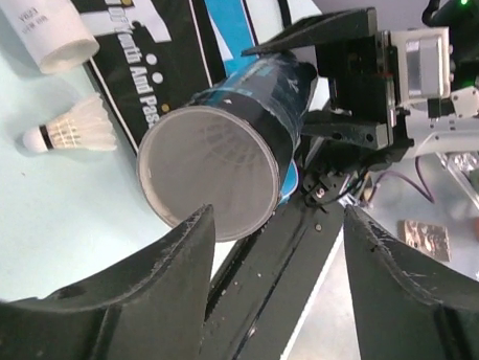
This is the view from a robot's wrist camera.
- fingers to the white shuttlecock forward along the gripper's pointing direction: 21.5 cm
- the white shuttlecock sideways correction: left by 20.6 cm
